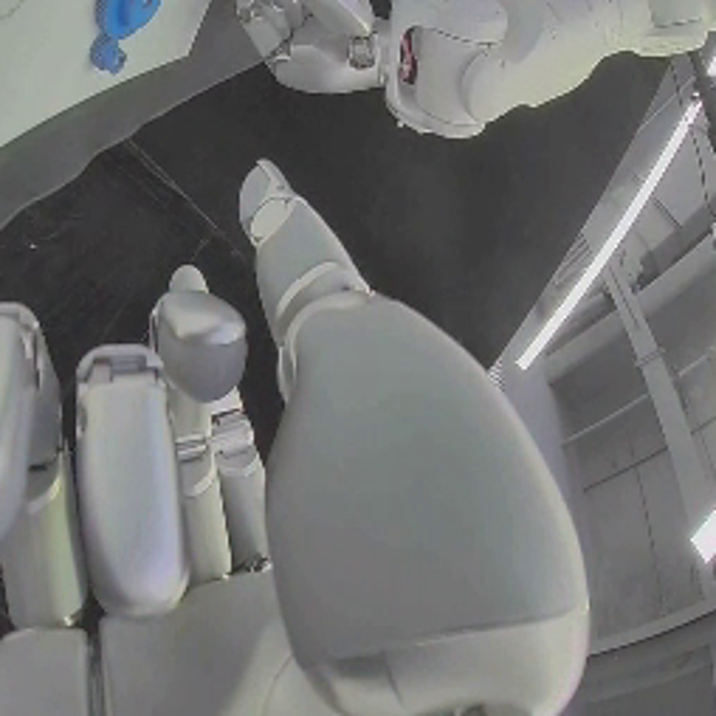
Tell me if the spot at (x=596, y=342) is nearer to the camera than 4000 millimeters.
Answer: Yes
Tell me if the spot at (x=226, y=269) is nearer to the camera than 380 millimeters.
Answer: No
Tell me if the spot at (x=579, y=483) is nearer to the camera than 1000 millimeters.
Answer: No
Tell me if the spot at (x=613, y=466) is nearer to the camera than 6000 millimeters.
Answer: Yes
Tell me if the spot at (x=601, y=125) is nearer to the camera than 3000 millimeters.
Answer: Yes
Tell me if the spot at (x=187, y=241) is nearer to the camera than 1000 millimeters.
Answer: Yes
